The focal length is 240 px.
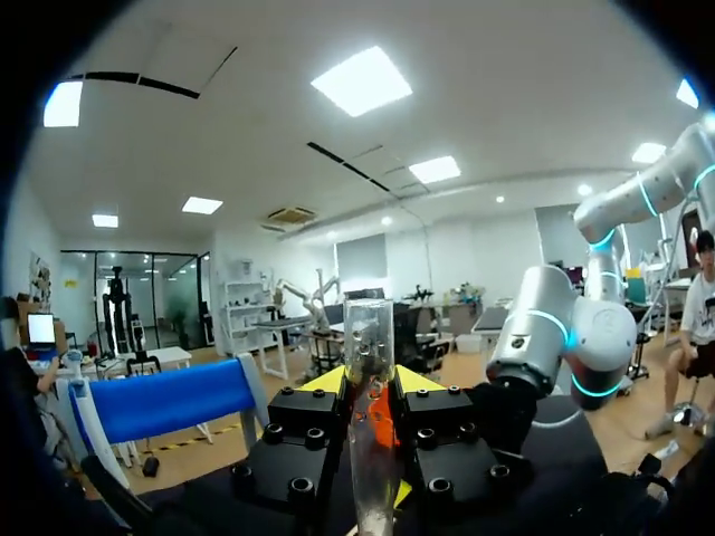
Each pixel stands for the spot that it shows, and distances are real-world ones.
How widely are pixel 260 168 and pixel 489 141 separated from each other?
269.6 cm

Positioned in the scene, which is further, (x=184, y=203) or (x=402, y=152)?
(x=184, y=203)

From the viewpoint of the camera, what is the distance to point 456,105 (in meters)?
1.608

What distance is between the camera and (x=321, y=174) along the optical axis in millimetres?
2816

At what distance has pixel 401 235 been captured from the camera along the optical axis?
5.583 m

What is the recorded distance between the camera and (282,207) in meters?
3.705

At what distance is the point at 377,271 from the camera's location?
593.6 centimetres

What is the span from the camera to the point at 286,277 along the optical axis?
535.2 centimetres

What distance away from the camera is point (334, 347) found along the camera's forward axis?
284.5 centimetres

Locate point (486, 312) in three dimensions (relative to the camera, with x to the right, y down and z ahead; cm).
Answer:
(126.5, 35.1, 232.6)

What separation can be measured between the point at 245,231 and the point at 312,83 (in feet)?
13.302

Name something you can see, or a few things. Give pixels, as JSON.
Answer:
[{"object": "tube", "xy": [369, 336]}]

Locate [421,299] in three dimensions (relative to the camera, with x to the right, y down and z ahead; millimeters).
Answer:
(1031, 398, 4564)

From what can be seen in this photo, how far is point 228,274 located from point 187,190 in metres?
2.142

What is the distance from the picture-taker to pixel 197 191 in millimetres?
2488

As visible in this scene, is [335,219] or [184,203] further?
[335,219]

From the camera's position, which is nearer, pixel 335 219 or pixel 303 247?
pixel 335 219

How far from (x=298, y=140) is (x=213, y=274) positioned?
3396 mm
